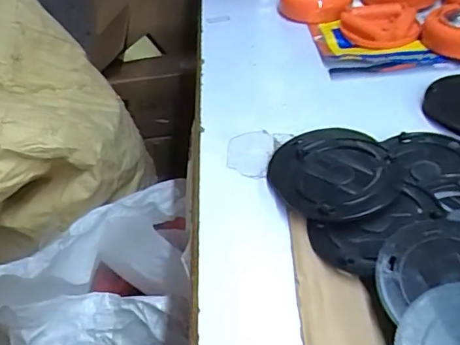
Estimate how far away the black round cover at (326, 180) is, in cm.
27.4
